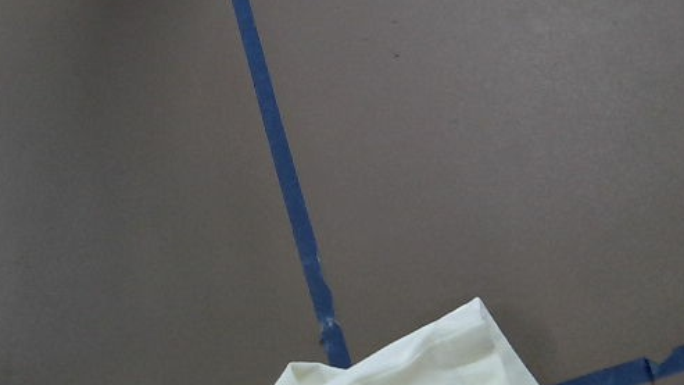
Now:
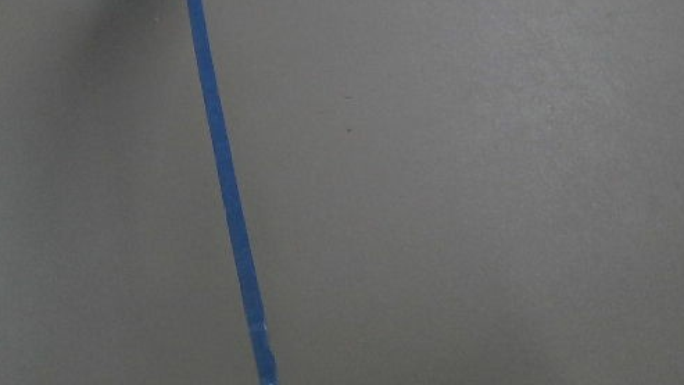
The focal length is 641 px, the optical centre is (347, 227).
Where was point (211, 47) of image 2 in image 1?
out of view
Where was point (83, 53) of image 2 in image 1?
out of view
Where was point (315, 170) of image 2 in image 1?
[363, 97]
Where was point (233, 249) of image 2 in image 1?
[280, 182]
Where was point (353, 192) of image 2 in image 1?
[405, 118]
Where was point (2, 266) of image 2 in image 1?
[35, 210]
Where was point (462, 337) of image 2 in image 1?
[530, 260]
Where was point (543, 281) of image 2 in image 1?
[613, 199]
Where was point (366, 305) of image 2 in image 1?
[426, 232]
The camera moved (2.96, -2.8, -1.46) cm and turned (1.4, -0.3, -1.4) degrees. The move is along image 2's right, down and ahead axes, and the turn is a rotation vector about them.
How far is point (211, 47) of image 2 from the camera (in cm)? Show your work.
Match in image 1: out of view, so can't triangulate
Depth ≈ 39.9 cm
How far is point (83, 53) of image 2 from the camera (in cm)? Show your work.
Match in image 1: out of view, so can't triangulate
Depth ≈ 42.3 cm
